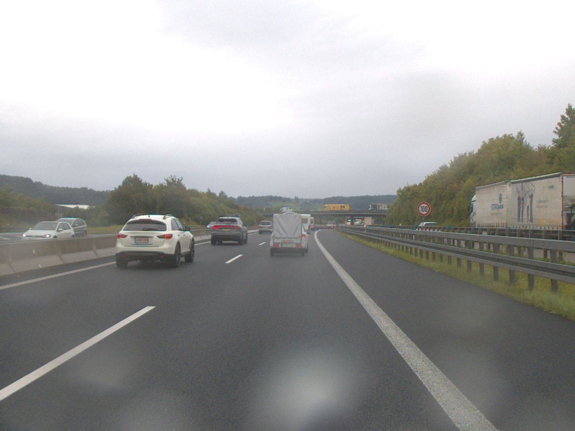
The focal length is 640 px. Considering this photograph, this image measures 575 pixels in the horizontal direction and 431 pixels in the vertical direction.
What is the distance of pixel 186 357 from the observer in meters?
7.17

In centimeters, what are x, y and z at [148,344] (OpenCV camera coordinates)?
(-170, 150, 790)

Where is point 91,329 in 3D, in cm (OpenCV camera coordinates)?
(-273, 151, 902)

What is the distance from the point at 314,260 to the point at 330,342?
17302mm

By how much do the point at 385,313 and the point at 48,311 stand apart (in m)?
5.61

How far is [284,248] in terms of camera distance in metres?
28.3

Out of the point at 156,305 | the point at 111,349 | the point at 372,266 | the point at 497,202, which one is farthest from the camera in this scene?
the point at 497,202

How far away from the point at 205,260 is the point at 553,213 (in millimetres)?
21071

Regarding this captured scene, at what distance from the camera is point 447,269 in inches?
784

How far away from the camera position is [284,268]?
20.9 metres

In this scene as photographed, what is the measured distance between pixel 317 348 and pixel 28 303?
6520 mm

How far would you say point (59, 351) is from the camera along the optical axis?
294 inches

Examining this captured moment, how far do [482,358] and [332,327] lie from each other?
2.68 meters

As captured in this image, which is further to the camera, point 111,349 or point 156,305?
point 156,305

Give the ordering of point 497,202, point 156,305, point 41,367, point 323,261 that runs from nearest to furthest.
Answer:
point 41,367 → point 156,305 → point 323,261 → point 497,202

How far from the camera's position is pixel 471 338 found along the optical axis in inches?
332

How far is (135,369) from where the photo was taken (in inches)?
266

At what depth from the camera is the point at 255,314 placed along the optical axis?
1057 cm

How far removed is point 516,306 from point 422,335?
382 centimetres

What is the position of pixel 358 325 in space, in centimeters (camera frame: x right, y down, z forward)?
(106, 155, 951)

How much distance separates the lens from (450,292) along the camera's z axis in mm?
13842

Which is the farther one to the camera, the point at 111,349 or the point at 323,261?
the point at 323,261
